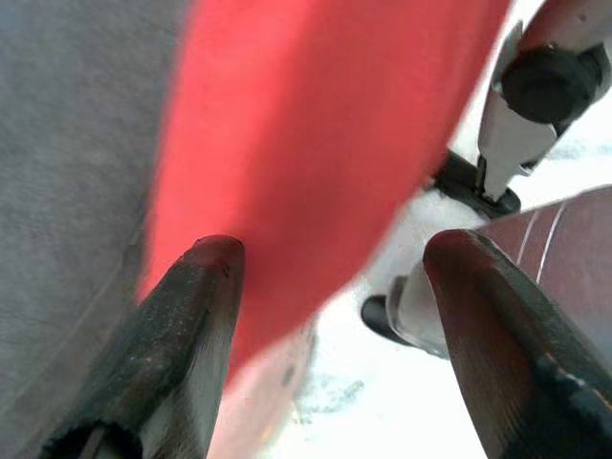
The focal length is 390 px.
Which object, point x=443, y=185 or point x=243, y=299, has more distance to the camera? Tell me briefly.

The farther one is point x=443, y=185.

At what distance from the camera does point x=547, y=78 appear, in centimetres? Tell me briefly.

Somewhere near 31.5 centimetres.

Point x=288, y=260 is how far from the camera, in centimetres? Tell me briefly.

Depth: 10.2 centimetres.

Looking at this photo, what's the depth of point x=323, y=336, in centimetres? Tell me briefly.

Approximately 64.0 centimetres.

From the camera, how far is point x=255, y=249, in centimetres? Tell me briefly.

Point x=255, y=249 sits about 10.0 centimetres away.

In this picture, how far from the camera is point x=312, y=229, in centimetres? Tell me briefly.

Around 10.3 centimetres.

